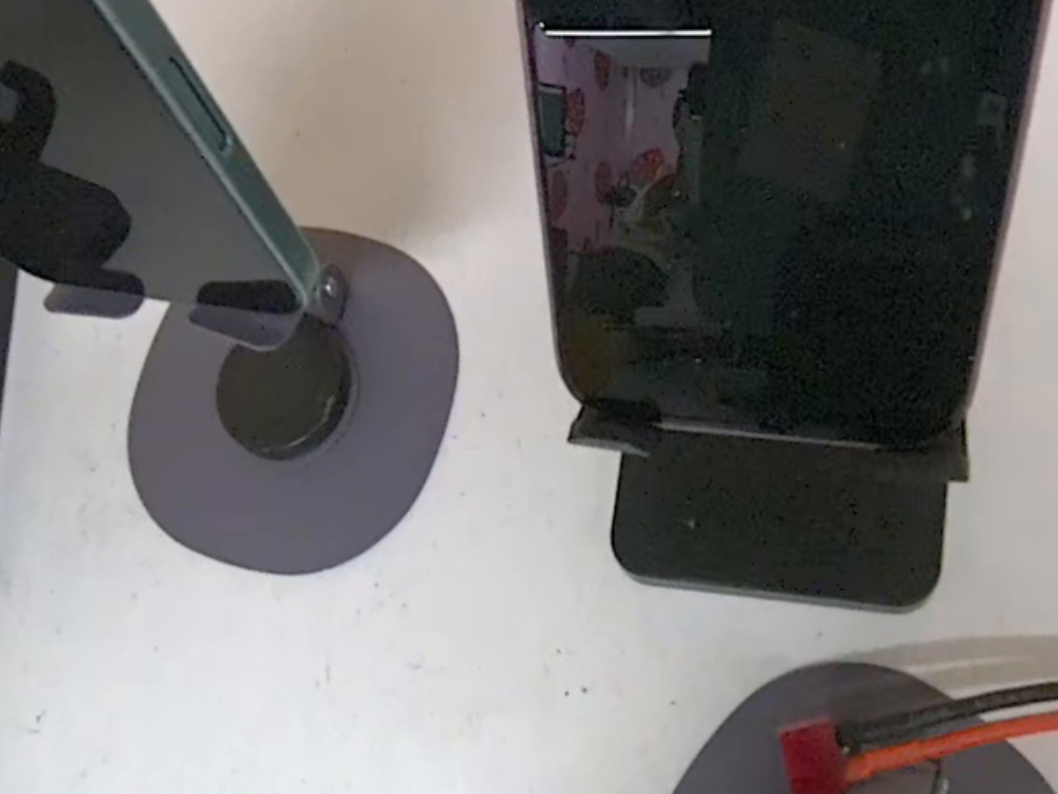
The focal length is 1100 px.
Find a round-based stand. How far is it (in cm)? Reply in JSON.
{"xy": [287, 441], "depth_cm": 25.9}
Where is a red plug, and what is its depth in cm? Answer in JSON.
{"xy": [809, 747], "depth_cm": 20.7}
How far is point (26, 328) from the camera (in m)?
0.288
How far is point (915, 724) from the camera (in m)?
0.207
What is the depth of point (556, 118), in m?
0.162
